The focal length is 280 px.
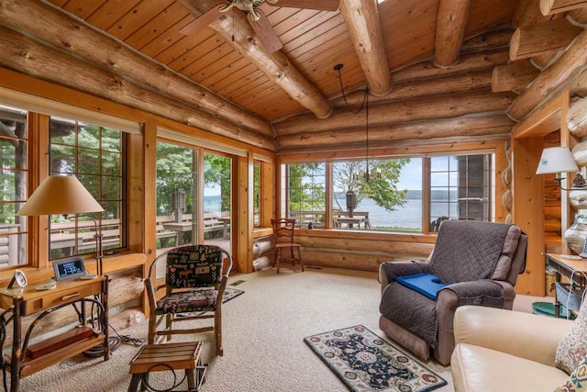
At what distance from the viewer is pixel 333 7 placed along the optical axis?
188cm

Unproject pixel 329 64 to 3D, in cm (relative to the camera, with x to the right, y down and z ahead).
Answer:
(51, -185, 394)

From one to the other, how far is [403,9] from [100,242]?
3951 millimetres

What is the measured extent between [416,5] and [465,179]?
2.64 m

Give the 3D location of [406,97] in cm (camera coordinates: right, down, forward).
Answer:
(183, -158, 451)

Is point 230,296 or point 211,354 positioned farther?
point 230,296

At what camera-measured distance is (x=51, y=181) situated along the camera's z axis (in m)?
2.02

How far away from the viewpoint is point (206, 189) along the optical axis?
4246mm

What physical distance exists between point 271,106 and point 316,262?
2.96 m

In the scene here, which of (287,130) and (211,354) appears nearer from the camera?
(211,354)

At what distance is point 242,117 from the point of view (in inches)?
176

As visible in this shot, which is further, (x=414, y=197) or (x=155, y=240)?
(x=414, y=197)

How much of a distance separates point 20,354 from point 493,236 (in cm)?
369

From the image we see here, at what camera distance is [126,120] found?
2.88m

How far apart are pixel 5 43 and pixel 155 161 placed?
4.84ft

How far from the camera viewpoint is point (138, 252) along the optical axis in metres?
3.02

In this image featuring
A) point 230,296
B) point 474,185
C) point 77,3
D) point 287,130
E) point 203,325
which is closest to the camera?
point 77,3

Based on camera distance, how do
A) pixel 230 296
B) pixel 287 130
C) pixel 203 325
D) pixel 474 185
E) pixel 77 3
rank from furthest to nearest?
pixel 287 130 → pixel 474 185 → pixel 230 296 → pixel 203 325 → pixel 77 3

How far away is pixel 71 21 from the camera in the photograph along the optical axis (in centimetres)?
226

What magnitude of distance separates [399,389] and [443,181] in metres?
3.52

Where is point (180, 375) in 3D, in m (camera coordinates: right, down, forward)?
(-0.84, 1.33, 2.07)

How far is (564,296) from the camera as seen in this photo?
221 centimetres

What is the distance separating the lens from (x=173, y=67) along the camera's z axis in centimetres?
317
